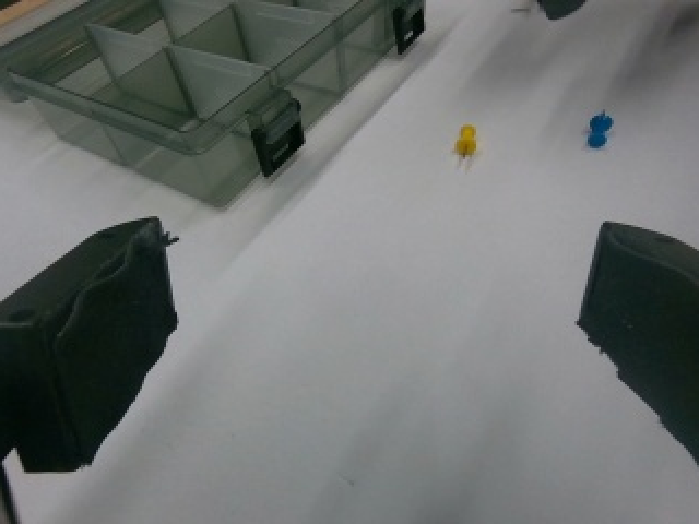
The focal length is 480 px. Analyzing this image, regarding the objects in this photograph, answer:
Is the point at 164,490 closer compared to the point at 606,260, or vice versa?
the point at 606,260

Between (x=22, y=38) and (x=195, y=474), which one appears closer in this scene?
(x=195, y=474)

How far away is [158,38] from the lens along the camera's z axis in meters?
0.28

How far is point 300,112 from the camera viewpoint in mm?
204

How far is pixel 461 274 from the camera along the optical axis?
17.4 cm

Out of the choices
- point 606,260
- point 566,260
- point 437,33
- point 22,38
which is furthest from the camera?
point 22,38

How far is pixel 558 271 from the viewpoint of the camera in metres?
0.17

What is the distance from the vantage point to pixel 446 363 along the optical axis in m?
0.15

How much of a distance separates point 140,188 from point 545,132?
0.628ft

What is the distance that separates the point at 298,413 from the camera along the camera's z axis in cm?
14.6

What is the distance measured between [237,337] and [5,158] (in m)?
0.19

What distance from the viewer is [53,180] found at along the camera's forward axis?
0.767ft

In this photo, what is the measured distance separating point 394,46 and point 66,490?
261 mm

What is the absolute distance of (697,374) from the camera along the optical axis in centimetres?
6.8

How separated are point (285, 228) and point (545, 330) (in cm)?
10.6

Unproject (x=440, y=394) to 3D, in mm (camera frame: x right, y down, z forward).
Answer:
(28, 41, 146)

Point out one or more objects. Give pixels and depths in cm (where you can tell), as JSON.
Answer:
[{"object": "yellow push pin", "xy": [468, 138], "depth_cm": 21.4}, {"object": "blue push pin", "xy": [599, 127], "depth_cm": 20.8}, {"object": "open grey-clear compartment box", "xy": [199, 99]}]

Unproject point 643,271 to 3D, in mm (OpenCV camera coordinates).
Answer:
(47, 2, 76)
